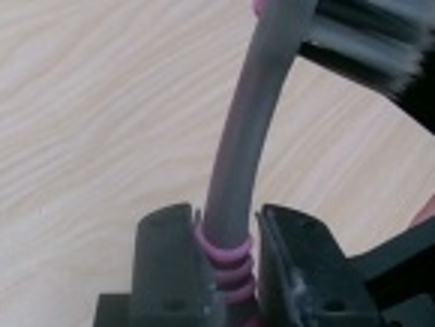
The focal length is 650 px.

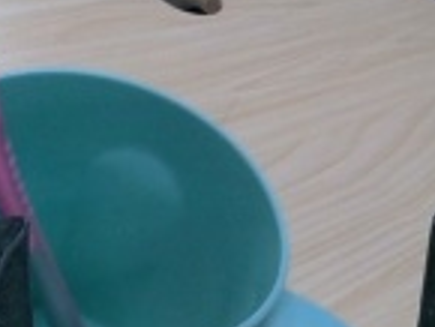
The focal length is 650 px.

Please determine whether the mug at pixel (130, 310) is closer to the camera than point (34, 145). No
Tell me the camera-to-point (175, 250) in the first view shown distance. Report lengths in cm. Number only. 9.2
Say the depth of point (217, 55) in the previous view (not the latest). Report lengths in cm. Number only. 43.4
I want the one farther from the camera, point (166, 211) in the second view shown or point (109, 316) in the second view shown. point (109, 316) in the second view shown
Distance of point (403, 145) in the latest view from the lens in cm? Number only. 39.6
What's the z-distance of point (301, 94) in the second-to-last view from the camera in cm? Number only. 44.8
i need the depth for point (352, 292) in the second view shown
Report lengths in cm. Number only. 29.3
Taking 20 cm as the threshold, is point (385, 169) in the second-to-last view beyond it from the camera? Yes
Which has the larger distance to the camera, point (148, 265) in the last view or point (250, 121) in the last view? point (250, 121) in the last view
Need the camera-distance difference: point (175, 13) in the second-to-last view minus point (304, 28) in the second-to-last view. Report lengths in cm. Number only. 36.3
